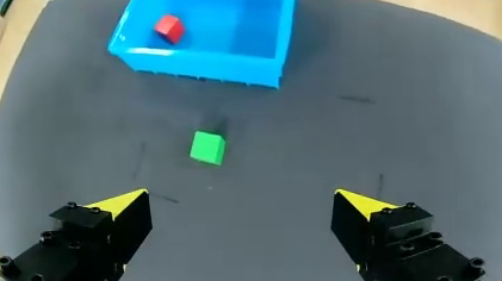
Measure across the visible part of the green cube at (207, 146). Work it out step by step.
True size ≈ 3.3 cm
Endpoints: (205, 162), (210, 132)
Size in the image = √((210 − 205)² + (162 − 132)²) = 30 px
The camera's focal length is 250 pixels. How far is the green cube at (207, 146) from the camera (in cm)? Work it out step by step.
Depth = focal length × true size / size in the image = 250 × 3.3 / 30 = 27.5 cm
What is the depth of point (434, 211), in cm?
23.4
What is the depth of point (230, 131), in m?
0.305
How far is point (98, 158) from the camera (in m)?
0.313
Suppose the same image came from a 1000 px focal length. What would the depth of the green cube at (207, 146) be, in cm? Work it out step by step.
Depth = focal length × true size / size in the image = 1000 × 3.3 / 30 = 110.0 cm
